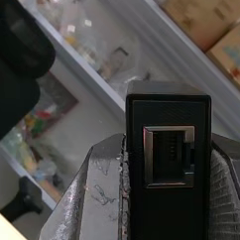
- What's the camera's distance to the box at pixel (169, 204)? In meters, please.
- 0.091 m or so.
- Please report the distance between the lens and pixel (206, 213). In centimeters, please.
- Roughly 9.1 cm from the viewpoint.
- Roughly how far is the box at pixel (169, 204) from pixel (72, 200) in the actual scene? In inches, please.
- The distance is about 1.1 in.
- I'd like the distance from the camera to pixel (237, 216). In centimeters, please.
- It's roughly 6.9 cm from the lens.
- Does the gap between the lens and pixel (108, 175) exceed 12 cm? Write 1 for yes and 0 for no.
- 0
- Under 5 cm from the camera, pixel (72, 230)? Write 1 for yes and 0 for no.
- 0
